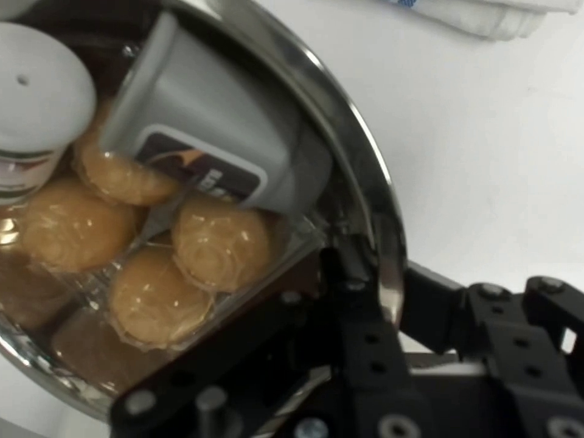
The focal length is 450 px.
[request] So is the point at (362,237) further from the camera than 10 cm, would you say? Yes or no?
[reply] yes
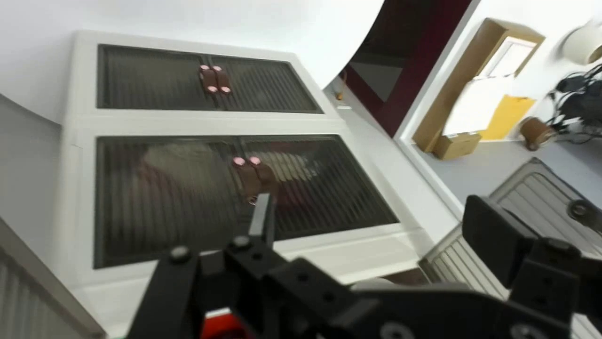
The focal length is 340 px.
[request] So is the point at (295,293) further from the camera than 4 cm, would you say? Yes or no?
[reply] yes
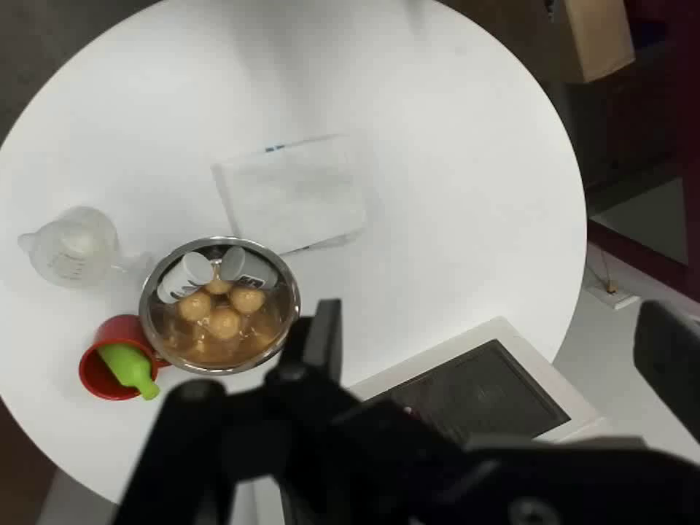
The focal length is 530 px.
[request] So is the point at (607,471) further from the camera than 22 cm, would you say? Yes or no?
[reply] no
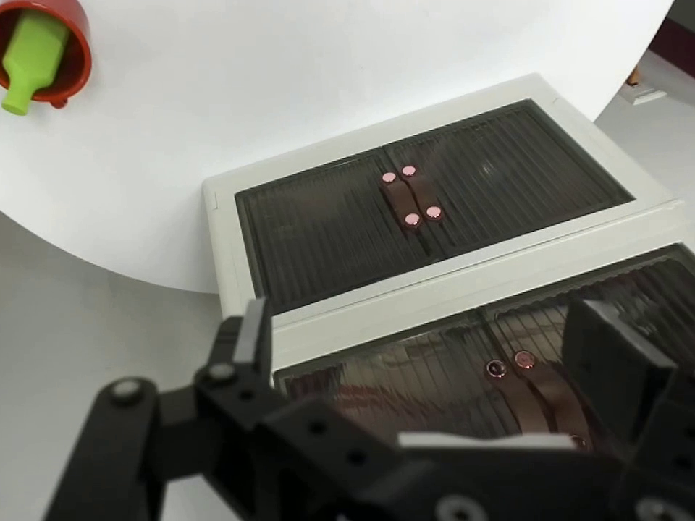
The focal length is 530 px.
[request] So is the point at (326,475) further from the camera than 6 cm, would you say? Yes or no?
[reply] yes
